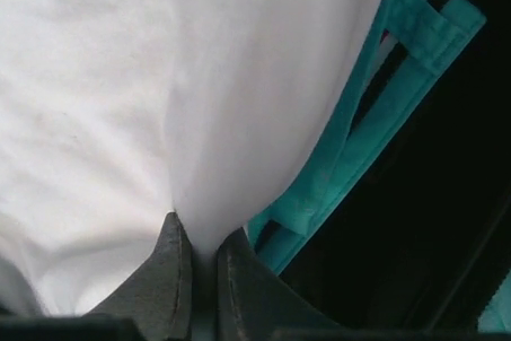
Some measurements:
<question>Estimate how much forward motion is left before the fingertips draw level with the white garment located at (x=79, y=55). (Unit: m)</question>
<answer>0.061 m</answer>
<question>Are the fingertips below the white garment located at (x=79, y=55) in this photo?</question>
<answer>yes</answer>
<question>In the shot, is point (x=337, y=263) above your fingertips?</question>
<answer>no</answer>
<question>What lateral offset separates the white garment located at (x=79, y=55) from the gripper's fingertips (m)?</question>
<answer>left by 0.046 m</answer>
